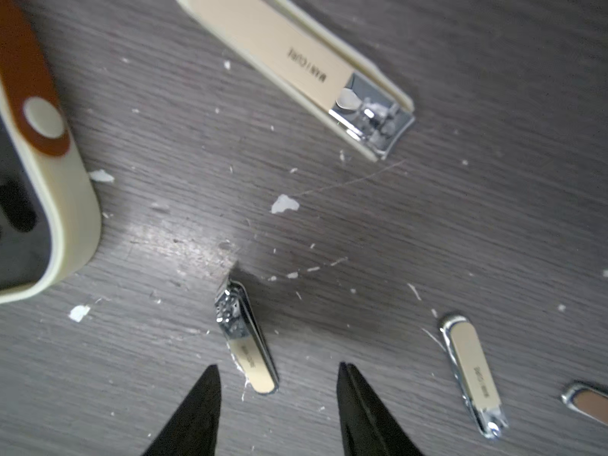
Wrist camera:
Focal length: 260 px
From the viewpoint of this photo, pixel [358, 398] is 79 mm away.
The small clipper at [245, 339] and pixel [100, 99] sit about 105 mm from each other.
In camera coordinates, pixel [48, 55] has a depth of 85 mm.
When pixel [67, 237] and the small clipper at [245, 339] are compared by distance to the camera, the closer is pixel [67, 237].
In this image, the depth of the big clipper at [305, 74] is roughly 78 mm.
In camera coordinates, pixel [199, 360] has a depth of 118 mm.
